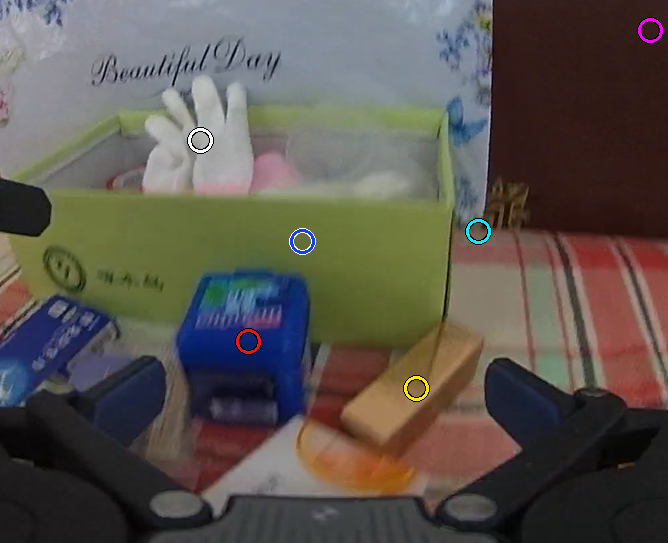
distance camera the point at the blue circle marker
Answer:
Somewhere near 237 mm.
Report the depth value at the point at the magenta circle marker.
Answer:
About 281 mm from the camera.
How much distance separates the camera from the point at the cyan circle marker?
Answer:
Roughly 374 mm.
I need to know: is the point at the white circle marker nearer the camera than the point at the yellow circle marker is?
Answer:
No
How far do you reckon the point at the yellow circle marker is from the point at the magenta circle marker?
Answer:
That's roughly 305 mm.
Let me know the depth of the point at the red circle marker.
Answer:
The depth is 202 mm.
